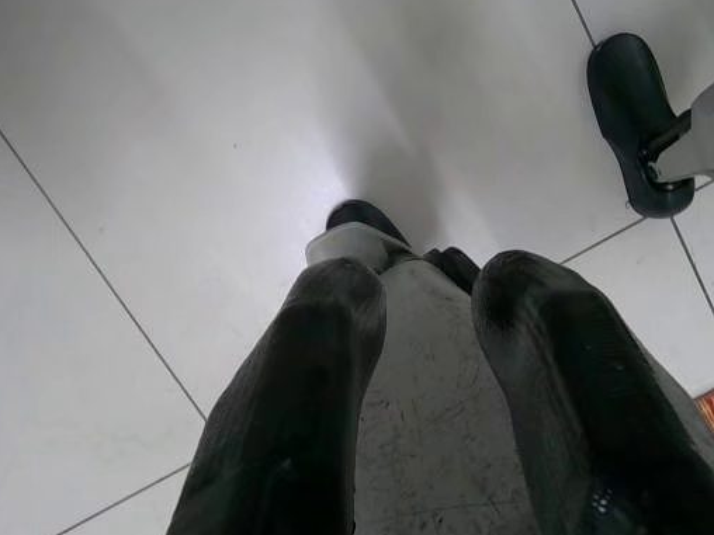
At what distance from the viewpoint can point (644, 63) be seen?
0.553 metres

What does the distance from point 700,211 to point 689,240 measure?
0.112 feet

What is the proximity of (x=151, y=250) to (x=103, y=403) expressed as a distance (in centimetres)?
19.2

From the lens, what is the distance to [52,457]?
696 mm

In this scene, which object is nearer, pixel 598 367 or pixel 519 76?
pixel 598 367

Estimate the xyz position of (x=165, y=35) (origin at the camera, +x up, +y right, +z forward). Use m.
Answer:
(0.233, -0.191, 0.579)

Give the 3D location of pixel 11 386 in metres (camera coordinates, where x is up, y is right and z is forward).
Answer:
(-0.136, -0.392, 0.678)

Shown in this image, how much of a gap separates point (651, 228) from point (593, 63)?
19.4 cm

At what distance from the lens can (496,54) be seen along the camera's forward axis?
0.565 metres

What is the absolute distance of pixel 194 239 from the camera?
0.623 meters

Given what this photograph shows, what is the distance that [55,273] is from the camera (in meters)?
0.644

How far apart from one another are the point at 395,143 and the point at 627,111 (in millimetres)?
235

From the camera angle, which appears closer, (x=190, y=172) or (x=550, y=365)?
(x=550, y=365)

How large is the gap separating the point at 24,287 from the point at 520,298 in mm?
689

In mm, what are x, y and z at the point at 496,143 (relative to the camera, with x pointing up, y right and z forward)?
(128, 146, 586)

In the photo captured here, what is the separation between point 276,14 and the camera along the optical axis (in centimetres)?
56.8

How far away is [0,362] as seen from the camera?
2.207 feet

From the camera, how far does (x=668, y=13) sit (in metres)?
0.553

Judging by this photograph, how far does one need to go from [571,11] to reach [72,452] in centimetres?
73.2

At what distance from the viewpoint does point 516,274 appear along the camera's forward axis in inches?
3.38
